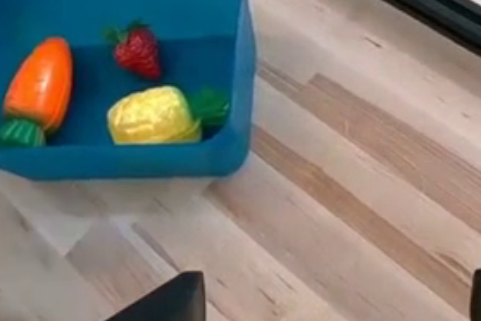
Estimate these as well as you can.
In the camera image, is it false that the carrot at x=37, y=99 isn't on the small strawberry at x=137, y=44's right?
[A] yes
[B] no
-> B
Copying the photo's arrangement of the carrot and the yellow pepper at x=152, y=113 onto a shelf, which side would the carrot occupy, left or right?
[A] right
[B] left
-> B
